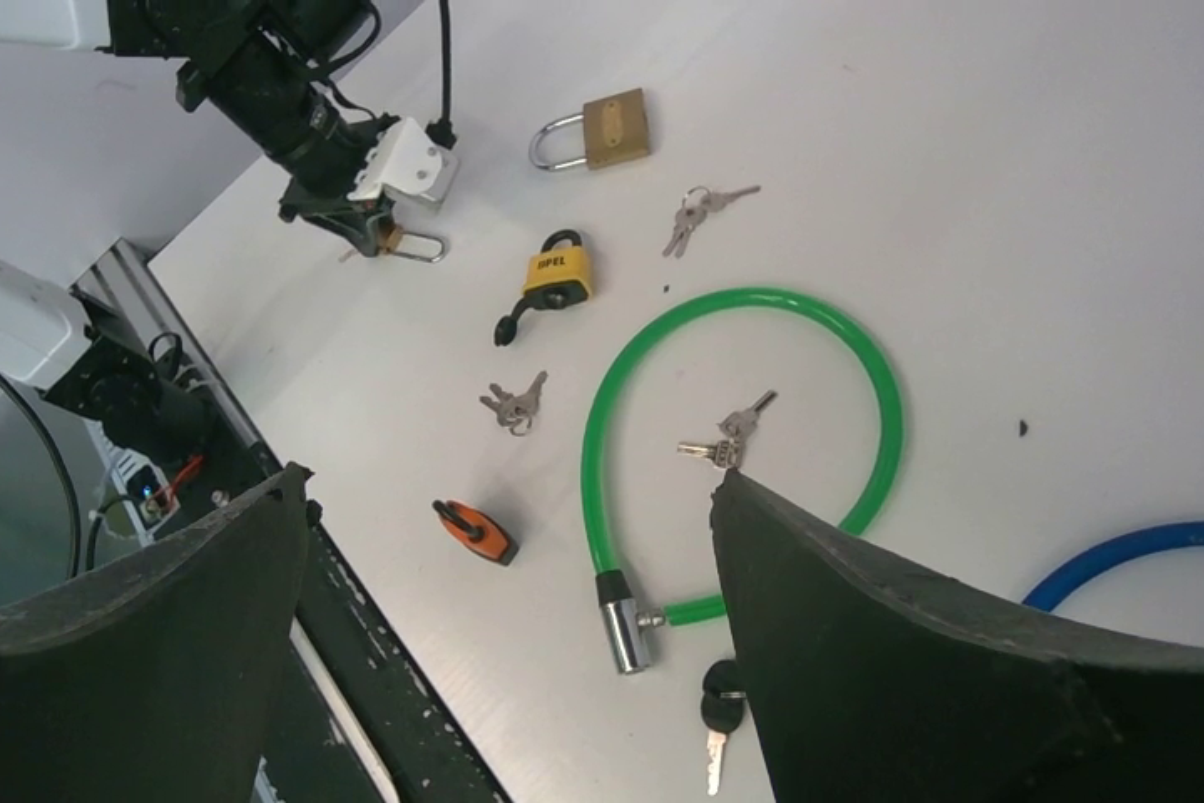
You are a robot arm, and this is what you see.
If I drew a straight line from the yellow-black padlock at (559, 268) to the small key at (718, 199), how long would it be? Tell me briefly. Looks like 13 centimetres.
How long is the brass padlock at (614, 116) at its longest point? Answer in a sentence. I'd guess 10 centimetres.
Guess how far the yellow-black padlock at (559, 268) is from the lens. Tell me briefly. Roughly 52 centimetres from the viewpoint.
